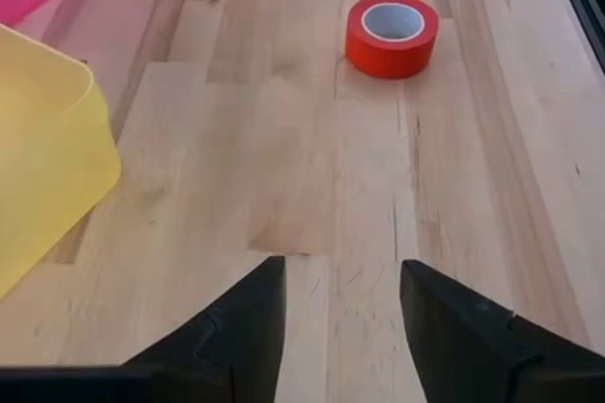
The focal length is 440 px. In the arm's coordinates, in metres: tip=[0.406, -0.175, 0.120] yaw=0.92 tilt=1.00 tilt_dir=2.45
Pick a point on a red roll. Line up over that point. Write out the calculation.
Red roll: at (392, 35)
Going straight down, the gripper lands at: (312, 386)
Error right in the image: about 0.055 m
Error up in the image: about 0.222 m
Image right, in the arm's axes = (cos(yaw), sin(yaw)) = (cos(0.92), sin(0.92)) = (0.606, 0.796)
Image up, in the arm's axes = (-sin(yaw), cos(yaw)) = (-0.796, 0.606)
Move = error right * image right + error up * image up = 0.055 * (0.606, 0.796) + 0.222 * (-0.796, 0.606) = (-0.143, 0.178) m
Target = tip + move = (0.406, -0.175) + (-0.143, 0.178) = (0.263, 0.003) m
Length of the move = sqrt((-0.143)^2 + 0.178^2) = 0.228 m
Lined up before the move (within 0.02 m)? 0.228 >= 0.02, so no
